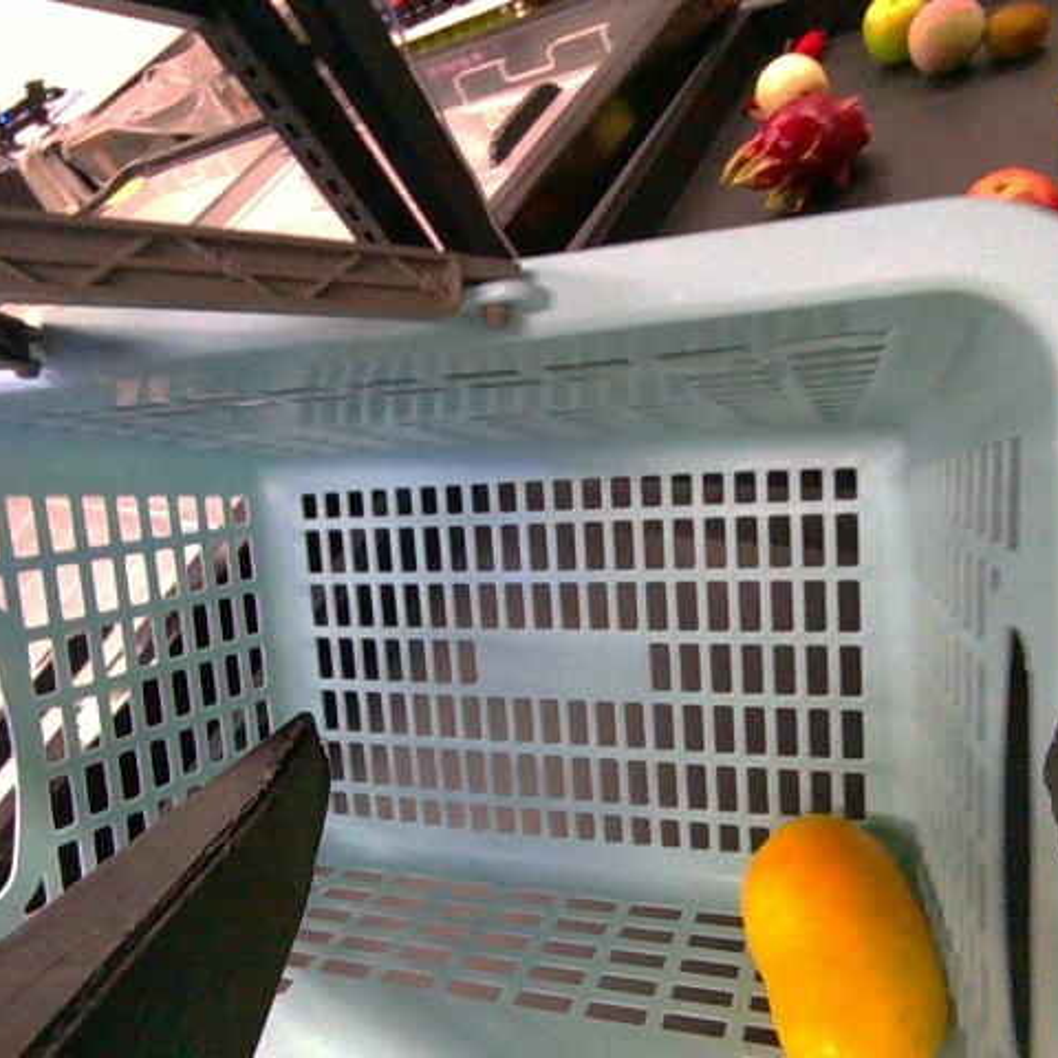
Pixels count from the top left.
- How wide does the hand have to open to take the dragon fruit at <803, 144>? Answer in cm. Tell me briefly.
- About 11.6 centimeters across.
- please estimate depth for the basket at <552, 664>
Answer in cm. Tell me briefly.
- 42.0 centimeters, roughly.
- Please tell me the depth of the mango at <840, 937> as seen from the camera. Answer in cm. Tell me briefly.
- The mango at <840, 937> sits about 29.5 centimeters away.
